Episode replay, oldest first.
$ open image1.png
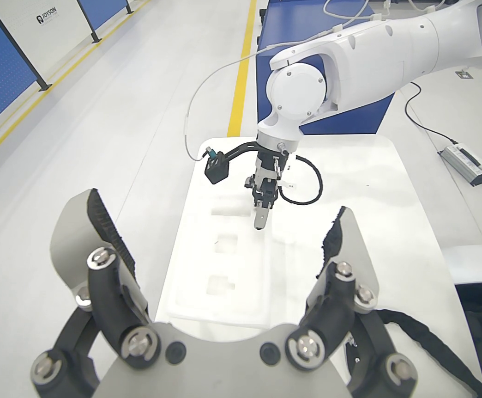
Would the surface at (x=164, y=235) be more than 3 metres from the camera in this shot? no
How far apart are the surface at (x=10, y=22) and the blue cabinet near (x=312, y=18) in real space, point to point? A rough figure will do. ~3.4 metres
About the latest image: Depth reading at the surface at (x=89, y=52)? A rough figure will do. ~3.1 metres
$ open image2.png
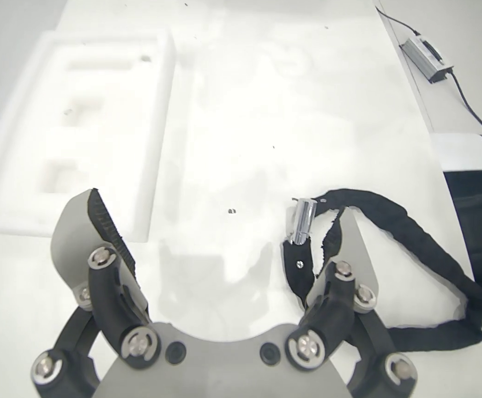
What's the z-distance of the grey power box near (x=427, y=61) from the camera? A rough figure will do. ~1.1 metres
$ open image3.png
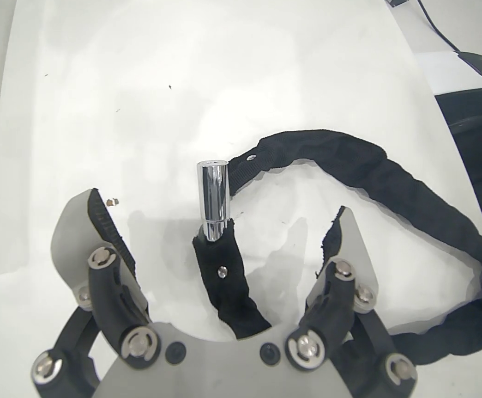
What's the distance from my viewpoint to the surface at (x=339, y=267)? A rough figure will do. ~0.1 metres
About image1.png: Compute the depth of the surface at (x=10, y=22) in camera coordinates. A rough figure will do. ~2.0 metres
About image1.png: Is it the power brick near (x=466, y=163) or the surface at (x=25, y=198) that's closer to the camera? the power brick near (x=466, y=163)
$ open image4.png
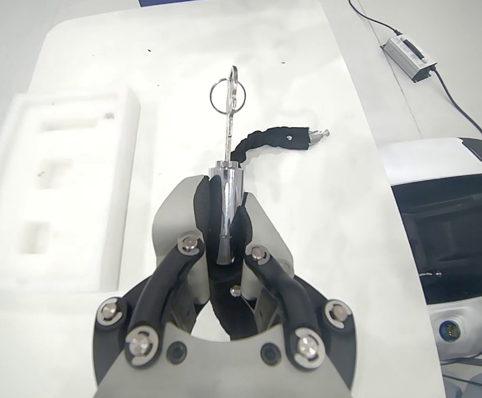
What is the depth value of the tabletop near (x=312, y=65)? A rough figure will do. ~0.4 metres
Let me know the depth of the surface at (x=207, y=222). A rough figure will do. ~0.1 metres
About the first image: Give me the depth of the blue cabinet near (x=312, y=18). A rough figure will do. ~0.8 metres
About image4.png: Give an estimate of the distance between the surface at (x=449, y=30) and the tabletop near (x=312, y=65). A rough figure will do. ~1.8 metres
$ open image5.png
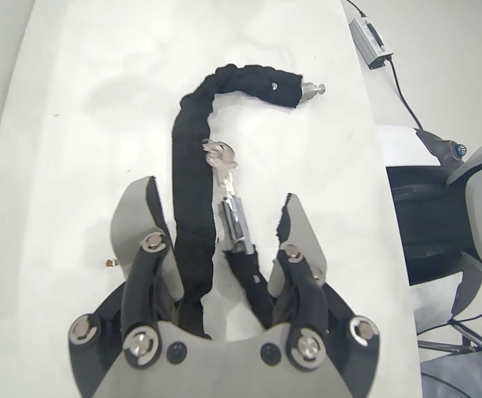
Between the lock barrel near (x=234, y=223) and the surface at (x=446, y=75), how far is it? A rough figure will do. ~2.0 metres
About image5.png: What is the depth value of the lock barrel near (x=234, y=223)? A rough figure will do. ~0.2 metres
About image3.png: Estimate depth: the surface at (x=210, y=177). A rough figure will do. ~0.1 metres
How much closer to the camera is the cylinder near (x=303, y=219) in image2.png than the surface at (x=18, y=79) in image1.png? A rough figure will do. 2.0 metres
